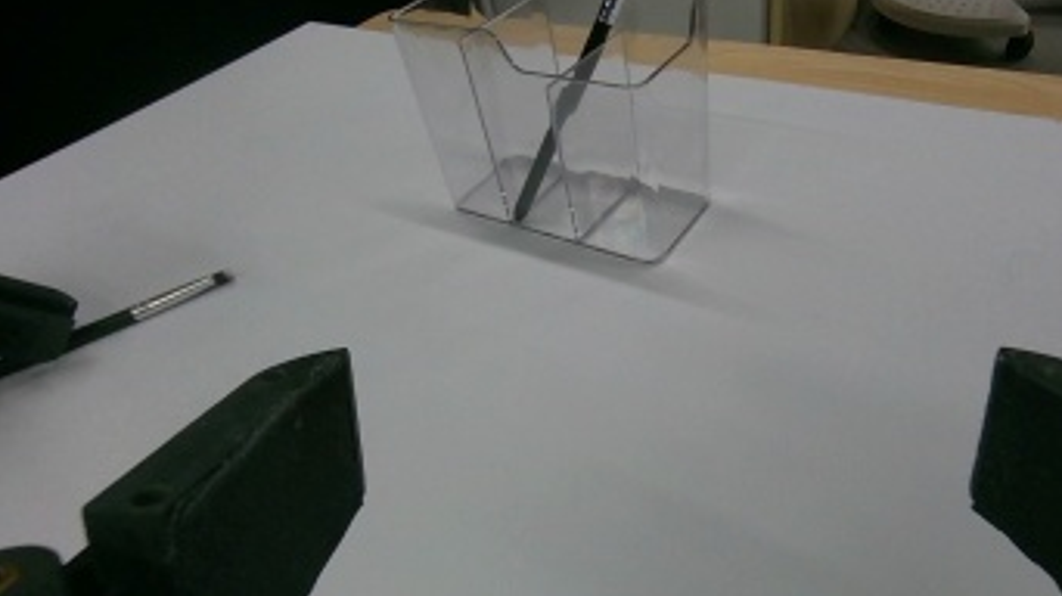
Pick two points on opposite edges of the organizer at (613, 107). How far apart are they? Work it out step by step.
Physical span ≈ 13.2 cm
Edge pixels: (423, 116), (706, 116)
Apparent span = 706 − 423 = 283 px
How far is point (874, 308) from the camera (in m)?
0.268
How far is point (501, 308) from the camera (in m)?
0.299
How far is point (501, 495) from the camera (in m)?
0.230
